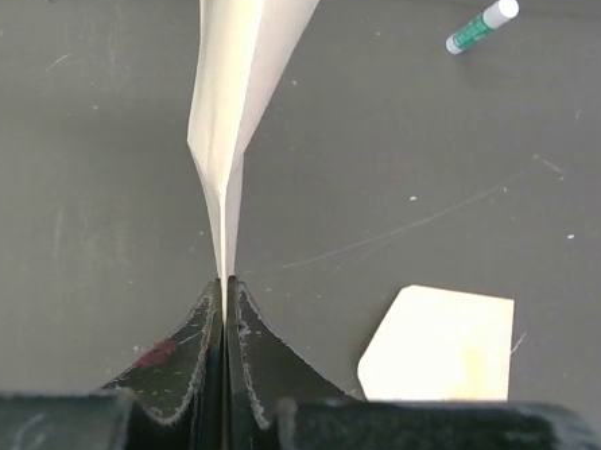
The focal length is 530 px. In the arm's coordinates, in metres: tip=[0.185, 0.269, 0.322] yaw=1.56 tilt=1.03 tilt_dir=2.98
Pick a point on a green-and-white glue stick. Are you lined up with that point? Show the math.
Green-and-white glue stick: at (501, 11)
Where the gripper would land if lowered vertically: (139, 292)
Offset right in the image: about 0.301 m
Offset up in the image: about 0.251 m
Image right, in the arm's axes = (cos(yaw), sin(yaw)) = (cos(1.56), sin(1.56)) = (0.011, 1.000)
Image up, in the arm's axes = (-sin(yaw), cos(yaw)) = (-1.000, 0.011)
Move = offset right * image right + offset up * image up = 0.301 * (0.011, 1.000) + 0.251 * (-1.000, 0.011) = (-0.248, 0.304) m
New position = tip + move = (0.185, 0.269) + (-0.248, 0.304) = (-0.063, 0.573) m
Length of the move = sqrt((-0.248)^2 + 0.304^2) = 0.392 m
Lined up (within 0.02 m)? 0.392 >= 0.02, so no
